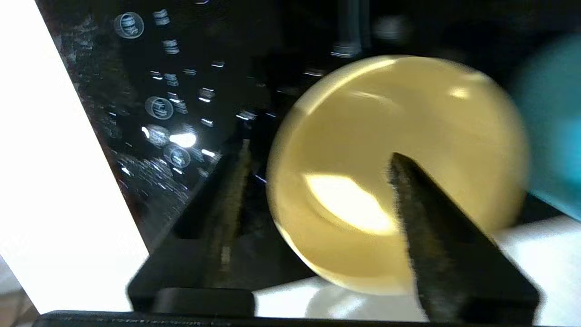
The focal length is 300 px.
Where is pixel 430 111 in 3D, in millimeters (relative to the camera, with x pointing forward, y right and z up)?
(164, 78, 31)

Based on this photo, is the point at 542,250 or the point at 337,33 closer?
the point at 337,33

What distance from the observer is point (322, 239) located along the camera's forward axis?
171 mm

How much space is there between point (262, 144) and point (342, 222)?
2.76 inches

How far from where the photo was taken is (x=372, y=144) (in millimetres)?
172

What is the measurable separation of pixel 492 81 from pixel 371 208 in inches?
4.20

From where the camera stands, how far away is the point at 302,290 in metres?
0.23

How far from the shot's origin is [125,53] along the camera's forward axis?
0.526 feet

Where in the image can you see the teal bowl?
(553, 118)

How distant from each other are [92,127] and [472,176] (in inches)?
8.82

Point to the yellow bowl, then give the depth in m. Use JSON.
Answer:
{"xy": [395, 136], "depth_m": 0.170}

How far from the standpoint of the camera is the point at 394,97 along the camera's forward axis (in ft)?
0.53

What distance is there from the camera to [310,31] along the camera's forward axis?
0.16 metres

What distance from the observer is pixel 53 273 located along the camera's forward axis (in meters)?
0.20

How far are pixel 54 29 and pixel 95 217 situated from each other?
11.3 cm

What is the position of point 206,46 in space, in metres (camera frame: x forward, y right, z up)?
(0.162, -0.046, 0.067)

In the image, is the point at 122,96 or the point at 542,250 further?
the point at 542,250

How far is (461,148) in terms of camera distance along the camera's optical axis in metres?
0.17
